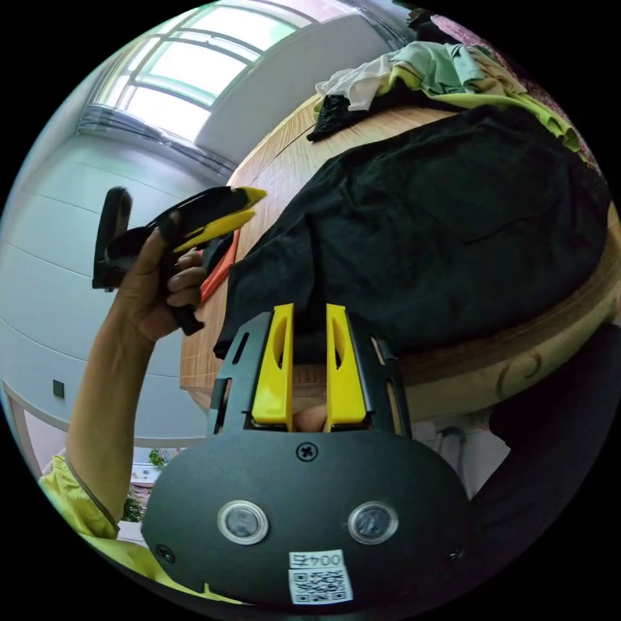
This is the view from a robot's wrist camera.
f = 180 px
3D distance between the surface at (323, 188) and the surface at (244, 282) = 23.2 cm
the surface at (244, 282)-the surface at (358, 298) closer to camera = the surface at (358, 298)
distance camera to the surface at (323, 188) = 24.6 cm
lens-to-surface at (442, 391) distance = 11.5 cm
